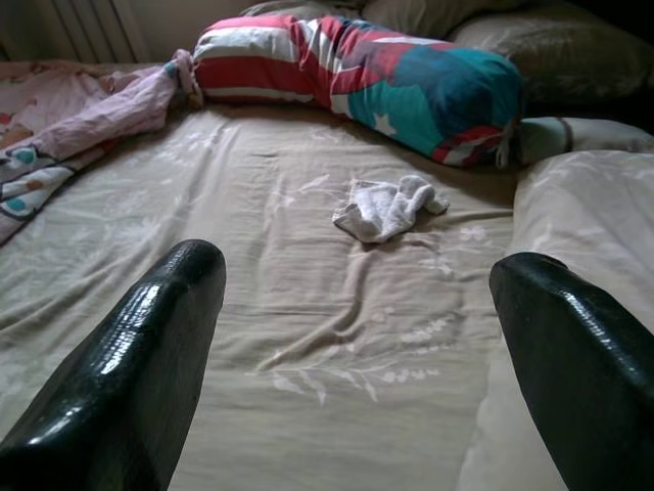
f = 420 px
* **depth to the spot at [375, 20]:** 42.4 in
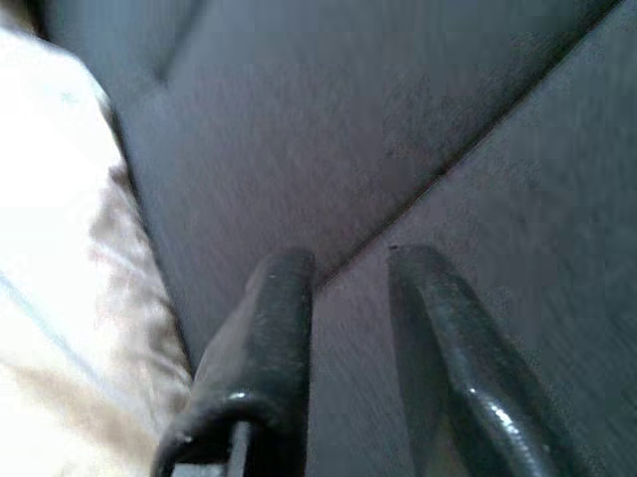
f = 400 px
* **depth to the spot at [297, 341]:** 2.4 in
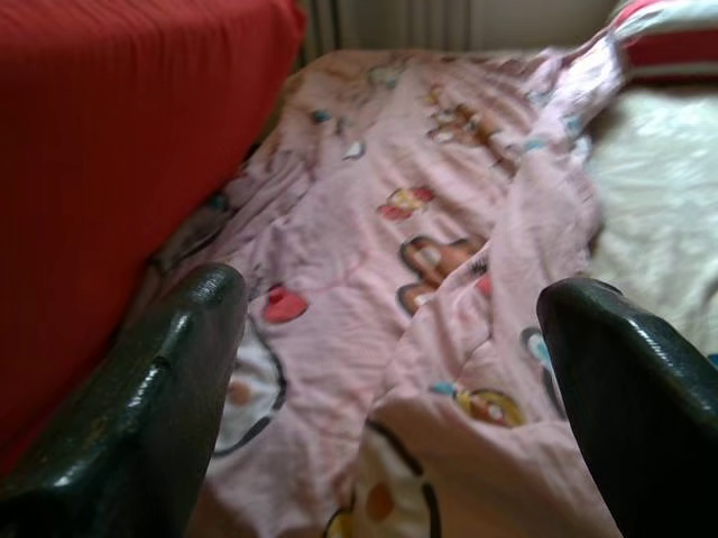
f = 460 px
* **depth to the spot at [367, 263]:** 25.1 in
